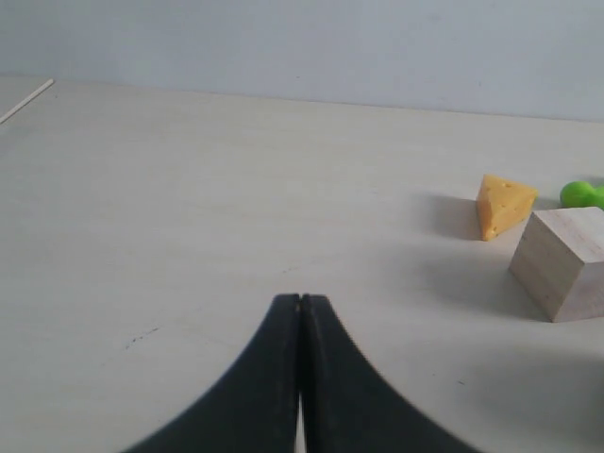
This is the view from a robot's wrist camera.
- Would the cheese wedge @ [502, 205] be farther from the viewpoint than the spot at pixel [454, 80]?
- no
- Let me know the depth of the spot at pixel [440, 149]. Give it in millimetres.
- Maybe 572 millimeters.
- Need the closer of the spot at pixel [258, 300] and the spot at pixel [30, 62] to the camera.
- The spot at pixel [258, 300] is closest.
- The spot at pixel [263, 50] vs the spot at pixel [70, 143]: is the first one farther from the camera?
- yes
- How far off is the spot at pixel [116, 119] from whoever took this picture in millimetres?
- The depth is 579 millimeters.
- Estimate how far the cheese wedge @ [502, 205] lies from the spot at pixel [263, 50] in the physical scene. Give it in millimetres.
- Around 380 millimeters.
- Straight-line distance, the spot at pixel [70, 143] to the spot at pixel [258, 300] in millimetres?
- 318 millimeters
